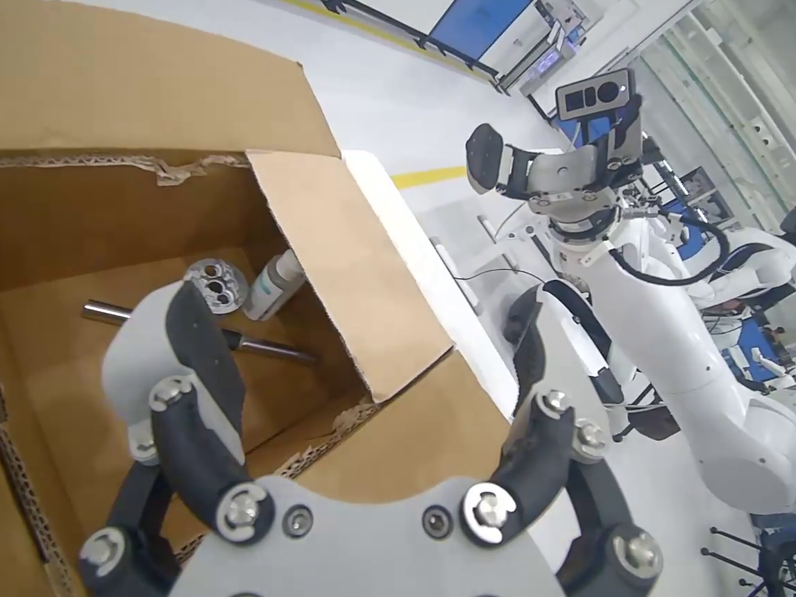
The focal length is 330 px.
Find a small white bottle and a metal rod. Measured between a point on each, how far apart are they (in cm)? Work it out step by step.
Small white bottle: pixel (282, 276), depth ≈ 30.9 cm
Metal rod: pixel (103, 312), depth ≈ 28.4 cm
Difference in the image plane ≈ 15.9 cm
Depth difference = 30.9 - 28.4 = 2.5 cm
Total distance = √(difference in the image plane² + depth difference²) = √(15.9² + 2.5²) = 16.1 cm
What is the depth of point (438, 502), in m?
0.06
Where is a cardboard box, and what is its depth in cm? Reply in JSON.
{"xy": [94, 151], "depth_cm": 20.0}
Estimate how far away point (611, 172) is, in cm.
24.8
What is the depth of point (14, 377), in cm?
23.1
